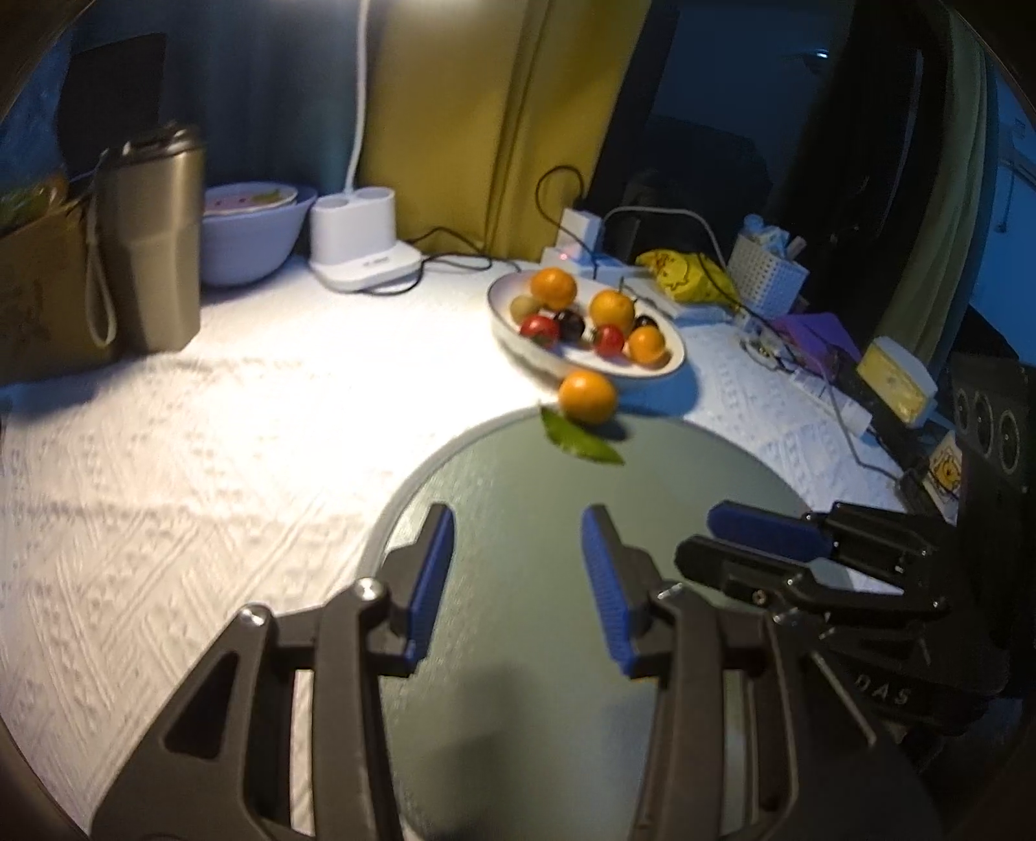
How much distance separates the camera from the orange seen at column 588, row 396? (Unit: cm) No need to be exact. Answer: Depth: 24 cm.
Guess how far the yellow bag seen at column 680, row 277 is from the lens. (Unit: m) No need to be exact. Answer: The depth is 0.43 m.
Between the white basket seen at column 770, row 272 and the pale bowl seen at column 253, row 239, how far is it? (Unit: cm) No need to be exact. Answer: roughly 62 cm
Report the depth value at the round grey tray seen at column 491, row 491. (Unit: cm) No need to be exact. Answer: 20 cm from the camera.
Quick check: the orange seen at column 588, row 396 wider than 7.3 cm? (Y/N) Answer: N.
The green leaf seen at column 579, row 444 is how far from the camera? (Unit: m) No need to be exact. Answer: It's 0.24 m away.
